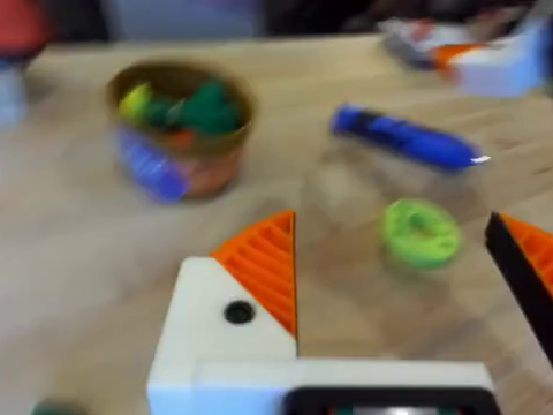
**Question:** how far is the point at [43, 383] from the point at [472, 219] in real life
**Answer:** 49.5 centimetres

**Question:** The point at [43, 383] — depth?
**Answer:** 30.8 centimetres

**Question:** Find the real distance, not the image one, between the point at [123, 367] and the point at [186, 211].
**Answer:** 16.6 centimetres

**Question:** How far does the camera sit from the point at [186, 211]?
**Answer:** 44.0 centimetres

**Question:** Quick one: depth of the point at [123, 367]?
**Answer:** 32.7 centimetres

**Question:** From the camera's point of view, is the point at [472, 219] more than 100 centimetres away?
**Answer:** nope

